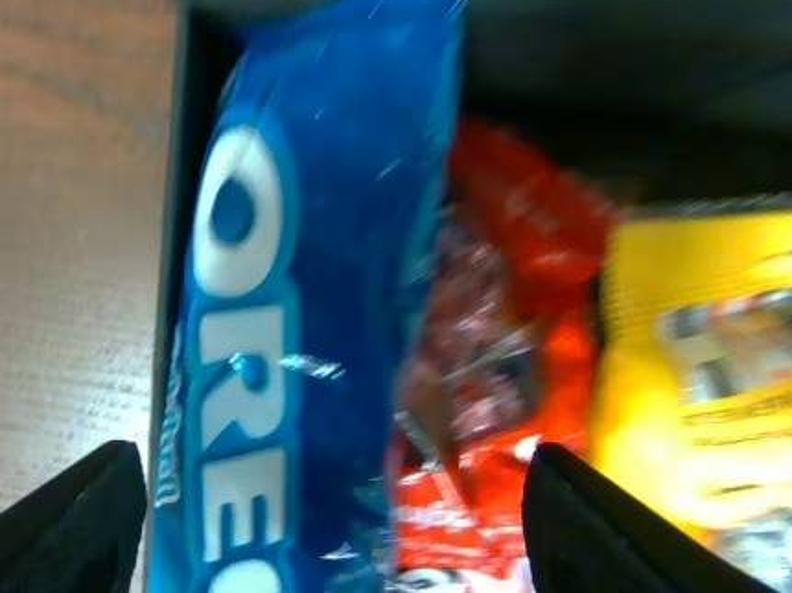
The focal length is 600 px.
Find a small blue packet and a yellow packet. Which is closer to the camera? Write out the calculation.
Small blue packet: at (326, 159), depth ≈ 10.0 cm
Yellow packet: at (756, 393), depth ≈ 13.0 cm
Comparison: 10.0 < 13.0
Closer: small blue packet
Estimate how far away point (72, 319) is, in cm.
19.0
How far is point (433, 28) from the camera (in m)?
0.097
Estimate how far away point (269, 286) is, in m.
0.099
